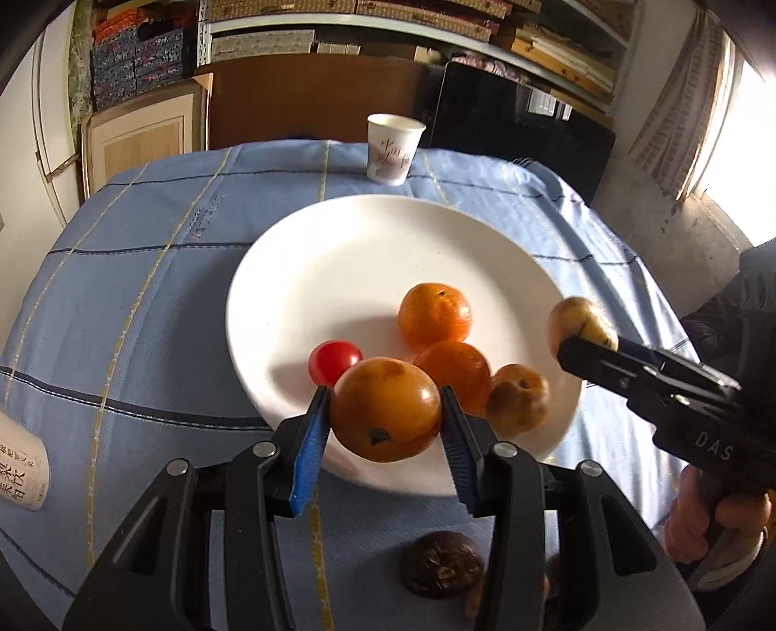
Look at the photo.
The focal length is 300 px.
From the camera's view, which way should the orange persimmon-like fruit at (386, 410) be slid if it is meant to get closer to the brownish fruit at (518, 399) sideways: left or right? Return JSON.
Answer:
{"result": "right"}
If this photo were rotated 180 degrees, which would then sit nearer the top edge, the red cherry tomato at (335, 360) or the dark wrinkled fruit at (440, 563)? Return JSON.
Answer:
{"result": "the dark wrinkled fruit"}
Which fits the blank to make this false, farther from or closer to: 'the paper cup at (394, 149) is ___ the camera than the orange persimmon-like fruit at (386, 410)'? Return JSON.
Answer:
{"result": "closer to"}
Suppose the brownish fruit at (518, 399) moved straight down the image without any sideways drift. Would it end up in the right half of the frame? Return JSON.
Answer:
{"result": "yes"}
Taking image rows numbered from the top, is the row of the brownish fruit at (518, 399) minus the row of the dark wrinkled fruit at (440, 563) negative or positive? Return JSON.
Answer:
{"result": "negative"}
